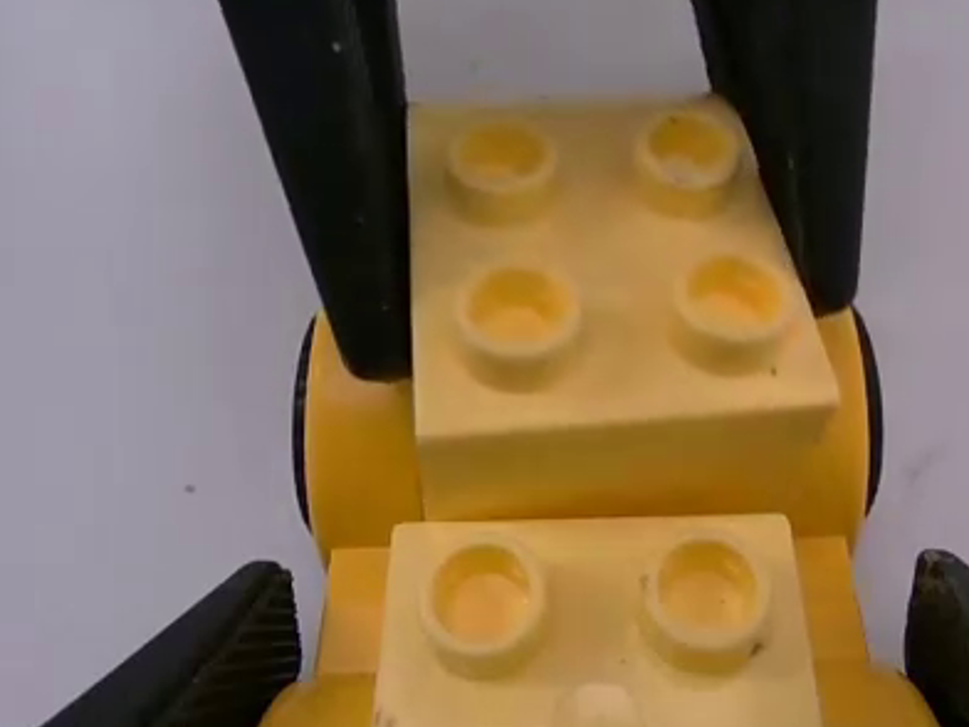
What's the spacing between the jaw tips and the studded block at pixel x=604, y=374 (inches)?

About 1.2 inches.

